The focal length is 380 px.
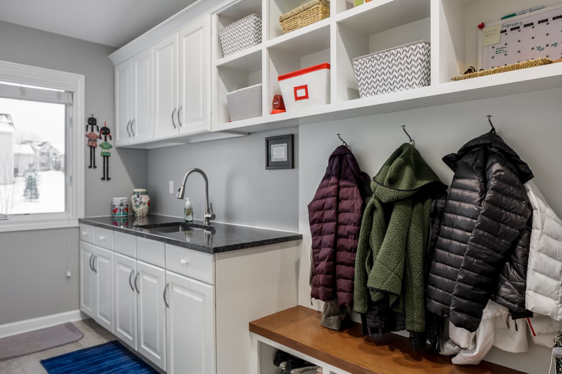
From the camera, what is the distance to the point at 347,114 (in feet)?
6.06

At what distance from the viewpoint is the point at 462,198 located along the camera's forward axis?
142 cm

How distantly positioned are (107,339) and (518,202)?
2933mm

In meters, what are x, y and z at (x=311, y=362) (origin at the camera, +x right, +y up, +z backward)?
(0.14, -0.78, -1.70)

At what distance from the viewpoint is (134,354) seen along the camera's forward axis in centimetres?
265

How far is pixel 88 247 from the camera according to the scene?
10.5 ft

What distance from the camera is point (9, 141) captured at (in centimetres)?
309

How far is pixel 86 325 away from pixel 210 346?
76.0 inches

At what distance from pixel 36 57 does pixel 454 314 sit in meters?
3.53

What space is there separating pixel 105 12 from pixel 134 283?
6.69ft

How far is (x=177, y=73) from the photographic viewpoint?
273 centimetres

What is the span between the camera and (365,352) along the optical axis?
5.33 ft

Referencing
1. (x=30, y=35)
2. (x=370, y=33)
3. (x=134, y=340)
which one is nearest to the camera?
(x=370, y=33)

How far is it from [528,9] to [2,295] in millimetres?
3819

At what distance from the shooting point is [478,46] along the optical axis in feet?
5.00

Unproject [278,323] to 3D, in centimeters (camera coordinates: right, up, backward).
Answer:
(-1, -70, -196)

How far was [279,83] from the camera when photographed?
2020 millimetres

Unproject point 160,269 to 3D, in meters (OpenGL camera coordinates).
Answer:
(-0.70, -0.48, -2.23)

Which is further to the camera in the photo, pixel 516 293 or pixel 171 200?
pixel 171 200

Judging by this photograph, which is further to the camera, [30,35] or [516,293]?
[30,35]

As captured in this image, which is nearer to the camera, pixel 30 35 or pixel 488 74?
pixel 488 74

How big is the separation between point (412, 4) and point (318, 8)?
18.7 inches

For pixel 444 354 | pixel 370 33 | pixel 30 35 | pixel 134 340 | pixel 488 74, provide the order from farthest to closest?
pixel 30 35 > pixel 134 340 > pixel 370 33 > pixel 444 354 > pixel 488 74
